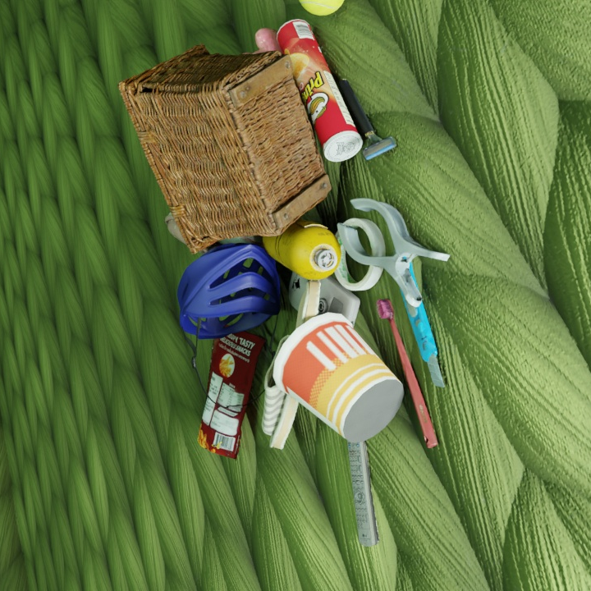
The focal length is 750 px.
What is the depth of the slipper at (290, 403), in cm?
102.9
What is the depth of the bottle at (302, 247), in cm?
99.6
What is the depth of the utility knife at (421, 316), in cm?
88.1
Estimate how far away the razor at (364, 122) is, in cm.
95.7
